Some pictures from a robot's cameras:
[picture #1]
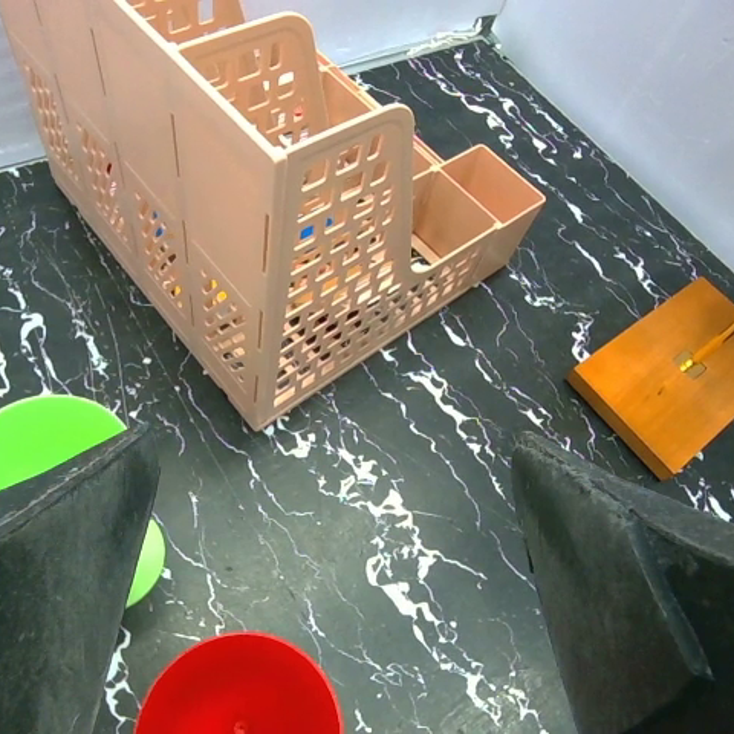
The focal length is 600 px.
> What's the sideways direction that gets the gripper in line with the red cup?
left
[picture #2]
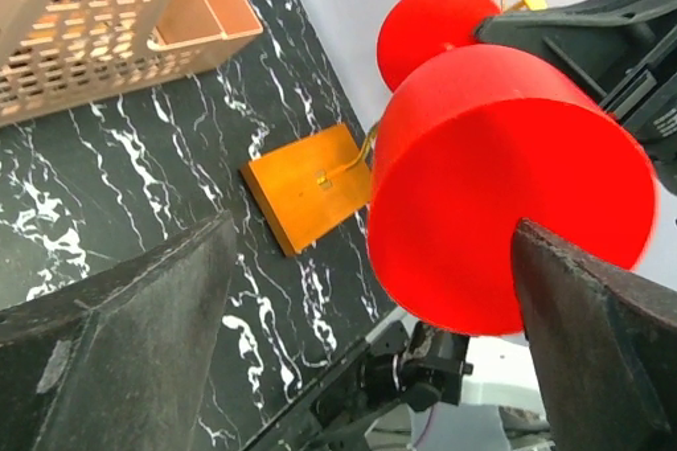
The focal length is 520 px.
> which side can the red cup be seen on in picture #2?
right
